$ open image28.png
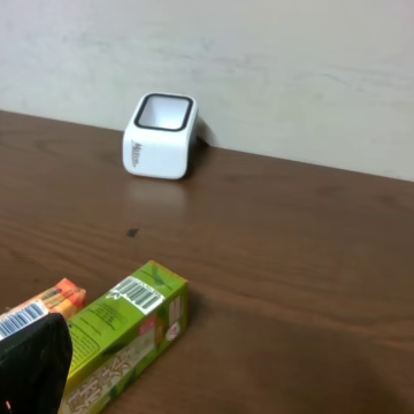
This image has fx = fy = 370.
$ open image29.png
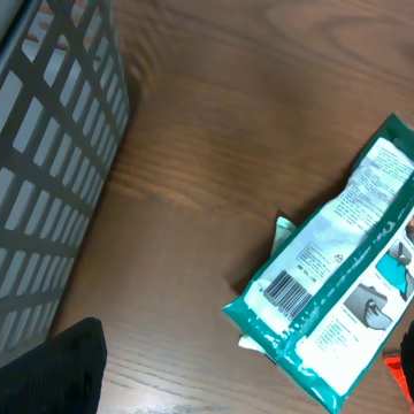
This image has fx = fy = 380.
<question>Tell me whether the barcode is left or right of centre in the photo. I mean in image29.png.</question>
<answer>right</answer>
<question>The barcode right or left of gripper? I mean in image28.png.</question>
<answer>left</answer>
